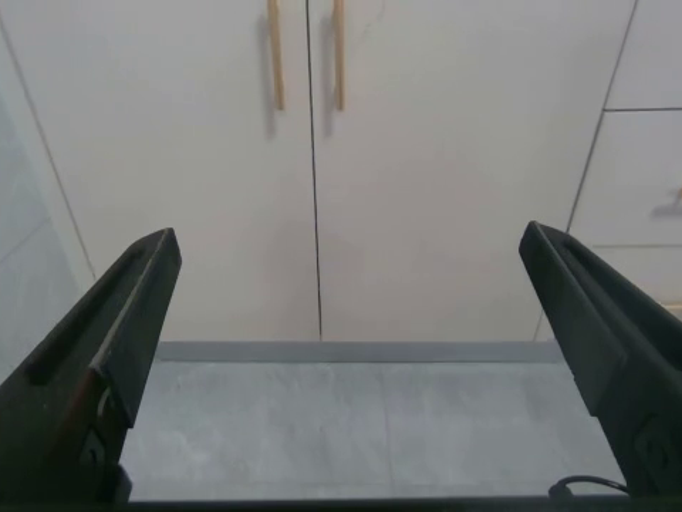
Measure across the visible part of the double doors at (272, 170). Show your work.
Actual size ≈ 81.4 cm
Edges: (57, 170), (581, 170)
Size in the image = 581 - 57 = 524 px
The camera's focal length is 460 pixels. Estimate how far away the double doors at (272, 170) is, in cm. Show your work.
Depth = focal length * actual size / size in the image = 460 * 81.4 / 524 = 71.5 cm
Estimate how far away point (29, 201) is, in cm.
72.0
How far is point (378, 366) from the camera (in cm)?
100.8
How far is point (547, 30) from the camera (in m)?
0.59
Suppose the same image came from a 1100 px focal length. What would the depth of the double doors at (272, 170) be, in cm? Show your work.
Depth = focal length * actual size / size in the image = 1100 * 81.4 / 524 = 170.9 cm
